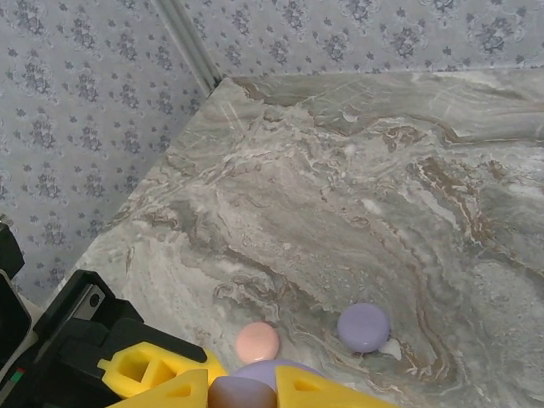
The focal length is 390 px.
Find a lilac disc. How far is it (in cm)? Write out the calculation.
Position in the image: (362, 324)
Endpoints: (337, 328), (389, 328)
Apparent size = 389 - 337 = 52 px
Physical size ≈ 4.8 cm
Distance = focal length × physical size / apparent size = 390 × 4.8 / 52 = 36.0 cm
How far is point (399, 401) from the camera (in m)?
0.34
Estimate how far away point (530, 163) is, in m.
0.42
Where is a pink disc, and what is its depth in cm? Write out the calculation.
Position in the image: (258, 340)
Endpoints: (235, 346), (278, 338)
Apparent size = √((278 - 235)² + (346 - 338)²) = 44 px
Physical size ≈ 4.8 cm
Distance = focal length × physical size / apparent size = 390 × 4.8 / 44 = 42.5 cm
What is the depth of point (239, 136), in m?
0.68
